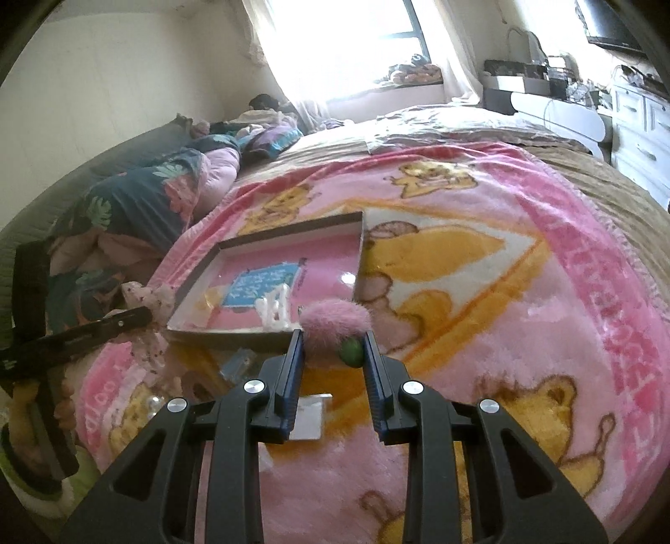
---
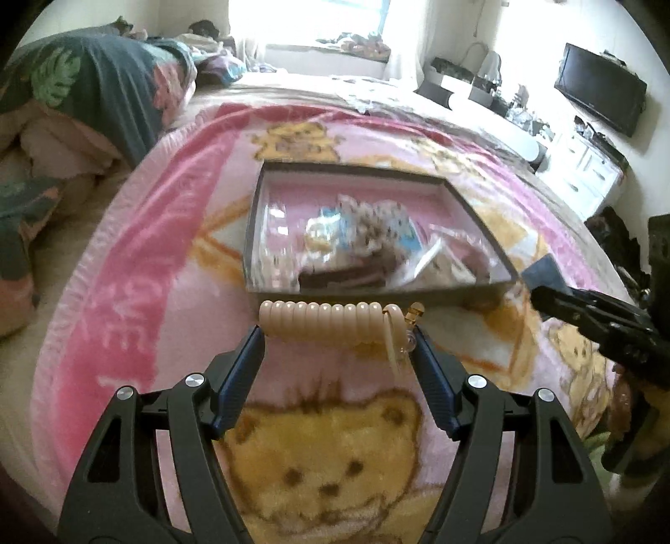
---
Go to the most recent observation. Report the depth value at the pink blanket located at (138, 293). Approx. 20.7 cm
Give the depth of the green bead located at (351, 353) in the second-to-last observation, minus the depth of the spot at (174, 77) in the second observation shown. -21.4 cm
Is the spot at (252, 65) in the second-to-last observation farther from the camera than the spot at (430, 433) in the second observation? Yep
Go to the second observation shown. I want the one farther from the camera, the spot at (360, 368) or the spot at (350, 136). The spot at (350, 136)
